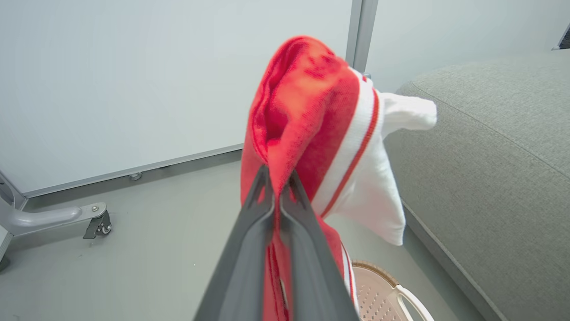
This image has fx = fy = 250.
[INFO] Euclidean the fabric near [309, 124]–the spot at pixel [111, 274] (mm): 655
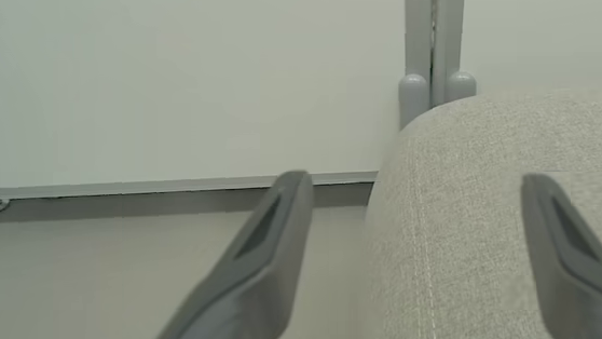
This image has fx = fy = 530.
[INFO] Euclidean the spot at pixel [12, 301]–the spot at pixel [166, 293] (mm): 205
